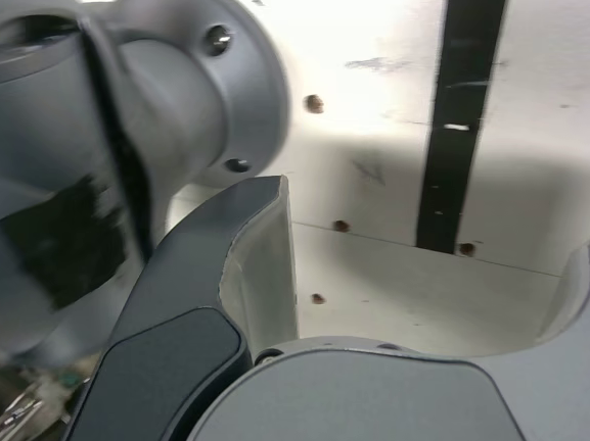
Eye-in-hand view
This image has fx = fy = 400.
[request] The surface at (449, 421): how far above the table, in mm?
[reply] 138 millimetres
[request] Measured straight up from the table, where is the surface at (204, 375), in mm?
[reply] 141 millimetres
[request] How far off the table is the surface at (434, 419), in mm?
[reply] 138 millimetres
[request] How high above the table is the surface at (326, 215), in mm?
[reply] 0 millimetres
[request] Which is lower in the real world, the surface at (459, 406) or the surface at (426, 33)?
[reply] the surface at (426, 33)
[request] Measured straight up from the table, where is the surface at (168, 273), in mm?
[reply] 123 millimetres
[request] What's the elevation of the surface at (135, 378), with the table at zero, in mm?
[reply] 145 millimetres
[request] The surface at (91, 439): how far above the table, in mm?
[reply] 155 millimetres
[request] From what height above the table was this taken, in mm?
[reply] 167 millimetres
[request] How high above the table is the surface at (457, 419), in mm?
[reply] 137 millimetres
